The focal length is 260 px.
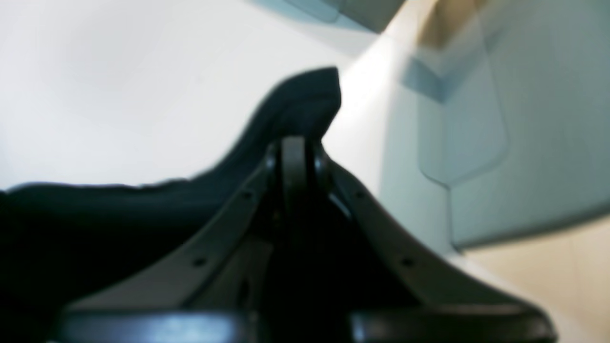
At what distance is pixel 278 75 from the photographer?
36.2cm

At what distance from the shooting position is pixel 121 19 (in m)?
0.30

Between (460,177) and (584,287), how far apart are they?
0.31 metres

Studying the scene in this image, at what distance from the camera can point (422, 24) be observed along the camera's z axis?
59.6 cm

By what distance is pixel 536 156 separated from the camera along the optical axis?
293 millimetres

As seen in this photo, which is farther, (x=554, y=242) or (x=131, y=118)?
(x=554, y=242)

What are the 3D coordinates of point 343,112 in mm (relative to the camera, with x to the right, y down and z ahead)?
(56, -87, 382)

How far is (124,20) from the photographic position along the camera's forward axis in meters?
0.30

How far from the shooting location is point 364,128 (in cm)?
38.6

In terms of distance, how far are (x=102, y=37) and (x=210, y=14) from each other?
0.451 feet

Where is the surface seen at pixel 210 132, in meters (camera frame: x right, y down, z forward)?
(-0.105, -0.044, 0.287)

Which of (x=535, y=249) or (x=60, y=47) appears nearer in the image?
(x=60, y=47)

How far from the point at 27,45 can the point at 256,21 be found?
262 mm

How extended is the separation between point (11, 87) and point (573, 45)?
579 mm

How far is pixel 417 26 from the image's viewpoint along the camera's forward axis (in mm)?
587

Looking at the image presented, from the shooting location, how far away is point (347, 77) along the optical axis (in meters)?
0.42

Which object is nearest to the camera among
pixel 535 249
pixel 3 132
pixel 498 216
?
pixel 3 132

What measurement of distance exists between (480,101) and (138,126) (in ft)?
1.53

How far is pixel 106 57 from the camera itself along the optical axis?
27.5cm

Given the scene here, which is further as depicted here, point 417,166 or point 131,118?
point 417,166

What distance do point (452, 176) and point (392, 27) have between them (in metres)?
0.34

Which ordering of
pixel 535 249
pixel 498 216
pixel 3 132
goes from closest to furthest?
pixel 3 132 < pixel 498 216 < pixel 535 249

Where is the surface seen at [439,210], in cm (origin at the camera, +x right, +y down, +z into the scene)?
(19.3, 5.6, 37.7)
